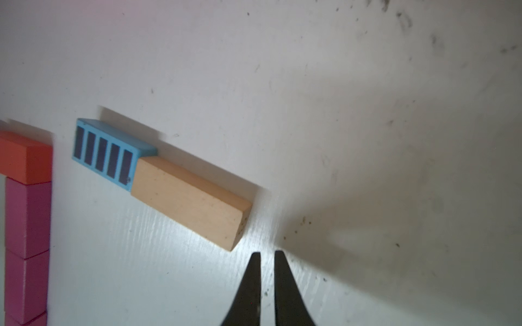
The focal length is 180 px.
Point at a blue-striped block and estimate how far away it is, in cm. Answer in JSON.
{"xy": [104, 153], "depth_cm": 11.9}
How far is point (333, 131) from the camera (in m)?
0.10
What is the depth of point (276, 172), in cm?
10.8
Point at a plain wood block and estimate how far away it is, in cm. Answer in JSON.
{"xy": [192, 201], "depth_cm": 10.6}
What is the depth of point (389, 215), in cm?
9.6
